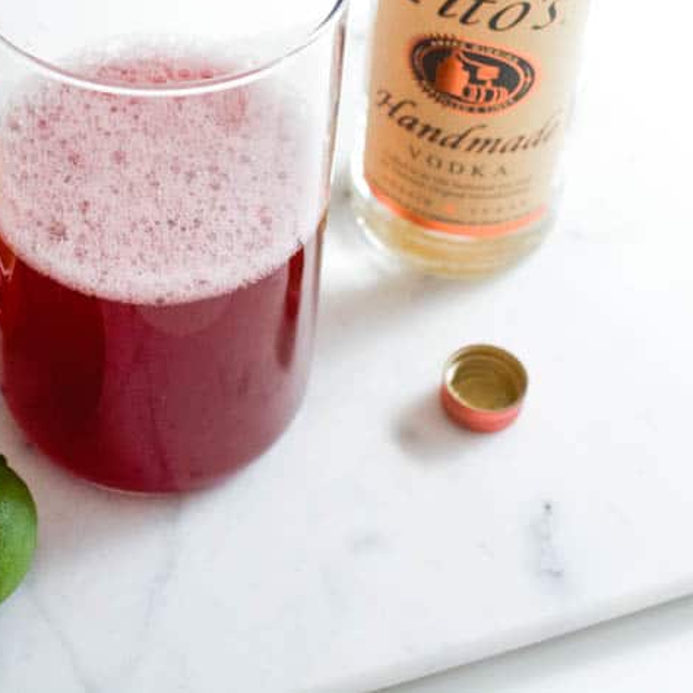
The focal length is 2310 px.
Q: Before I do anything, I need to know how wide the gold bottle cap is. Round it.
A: 1 inch
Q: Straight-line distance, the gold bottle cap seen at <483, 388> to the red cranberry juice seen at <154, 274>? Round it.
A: 6 inches
